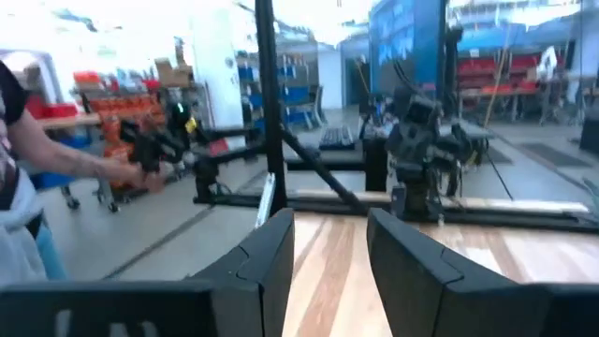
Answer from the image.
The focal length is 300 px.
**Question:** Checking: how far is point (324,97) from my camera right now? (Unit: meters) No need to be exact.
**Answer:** Seen from the camera, point (324,97) lies at a depth of 4.84 m.

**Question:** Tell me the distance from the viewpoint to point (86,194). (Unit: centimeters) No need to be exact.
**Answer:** In this image, the depth of point (86,194) is roughly 366 cm.

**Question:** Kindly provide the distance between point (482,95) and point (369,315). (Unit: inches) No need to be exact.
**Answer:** distance from point (482,95) to point (369,315) is roughly 204 in

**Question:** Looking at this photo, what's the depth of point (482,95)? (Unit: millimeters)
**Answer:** Point (482,95) appears at a camera distance of 4670 mm.

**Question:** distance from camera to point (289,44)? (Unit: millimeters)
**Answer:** Point (289,44) lies at roughly 4670 mm from the camera.

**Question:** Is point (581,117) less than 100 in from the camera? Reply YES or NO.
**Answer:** NO

